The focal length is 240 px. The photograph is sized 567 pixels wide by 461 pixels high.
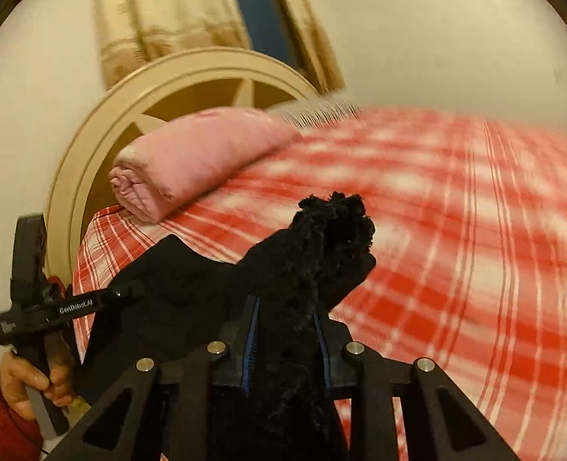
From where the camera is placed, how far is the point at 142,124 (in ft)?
2.650

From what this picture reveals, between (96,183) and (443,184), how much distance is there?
1123 millimetres

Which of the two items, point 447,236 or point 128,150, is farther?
point 128,150

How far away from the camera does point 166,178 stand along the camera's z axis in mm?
481

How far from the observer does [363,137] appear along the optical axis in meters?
0.707

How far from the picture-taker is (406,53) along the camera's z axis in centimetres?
115.8

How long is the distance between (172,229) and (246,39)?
128.2cm

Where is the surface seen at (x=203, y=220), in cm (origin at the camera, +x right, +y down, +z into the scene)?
(-16.8, -2.1, 48.0)

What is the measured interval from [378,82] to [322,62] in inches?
17.03

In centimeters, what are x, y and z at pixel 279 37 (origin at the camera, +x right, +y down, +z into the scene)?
(-2.6, -137.4, 128.2)

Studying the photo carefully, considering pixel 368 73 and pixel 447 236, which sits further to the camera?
pixel 368 73

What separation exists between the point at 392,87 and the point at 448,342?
1.776 m

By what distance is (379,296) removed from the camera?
0.231m

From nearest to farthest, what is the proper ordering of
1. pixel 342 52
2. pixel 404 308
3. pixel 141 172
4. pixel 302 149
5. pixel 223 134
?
1. pixel 404 308
2. pixel 141 172
3. pixel 223 134
4. pixel 302 149
5. pixel 342 52

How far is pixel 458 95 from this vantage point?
3.738ft

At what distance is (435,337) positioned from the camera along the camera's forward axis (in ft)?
0.570

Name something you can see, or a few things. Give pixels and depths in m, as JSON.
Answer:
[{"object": "striped pillow", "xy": [319, 111], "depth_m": 1.013}]

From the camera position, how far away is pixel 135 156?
50.3cm
